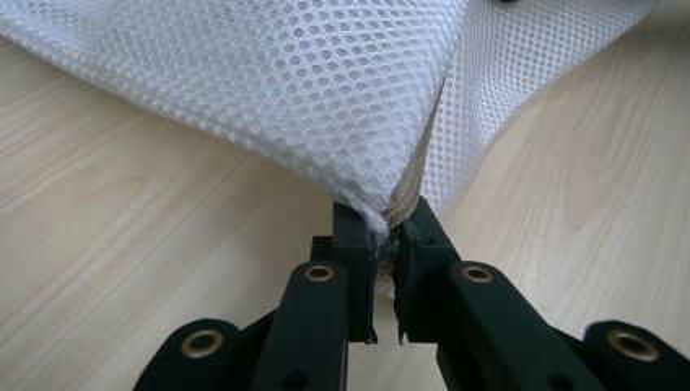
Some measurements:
Which of the spot at pixel (x=334, y=367) and the spot at pixel (x=459, y=90) is at the front, depth-wise?
Answer: Looks like the spot at pixel (x=334, y=367).
When you look at this picture and think about how far things are from the camera, which would you say is nearer, the spot at pixel (x=542, y=30) or the spot at pixel (x=469, y=83)?
Answer: The spot at pixel (x=469, y=83) is nearer the lens.
Which is nearer to us in this shot, the spot at pixel (x=222, y=111) or the spot at pixel (x=653, y=186)?
Answer: The spot at pixel (x=222, y=111), it seems.
Camera distance of the spot at pixel (x=339, y=308)?
Answer: 6.1 cm, roughly.
Next, the distance between the spot at pixel (x=459, y=90) and the spot at pixel (x=334, y=367).
Answer: roughly 13.9 cm
